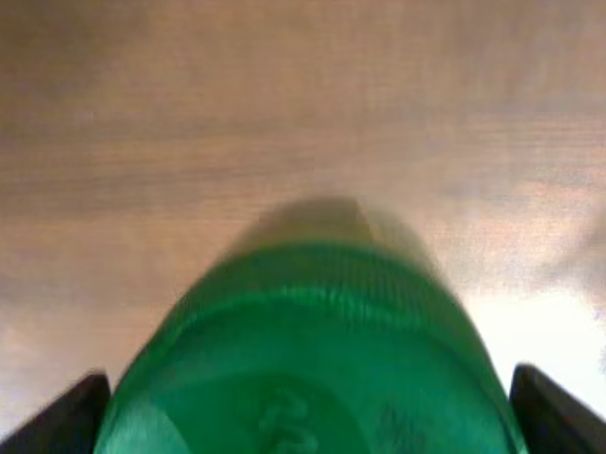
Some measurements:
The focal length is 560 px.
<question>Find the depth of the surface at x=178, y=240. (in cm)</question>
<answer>28.3 cm</answer>
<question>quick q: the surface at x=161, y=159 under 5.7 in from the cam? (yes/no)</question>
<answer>No</answer>
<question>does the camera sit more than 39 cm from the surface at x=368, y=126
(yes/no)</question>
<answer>No</answer>
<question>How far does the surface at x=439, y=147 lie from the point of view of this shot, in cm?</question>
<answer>28.5 cm</answer>
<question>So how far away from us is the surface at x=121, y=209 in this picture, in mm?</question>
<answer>277 mm</answer>
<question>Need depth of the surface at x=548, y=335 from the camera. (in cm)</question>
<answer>31.6 cm</answer>
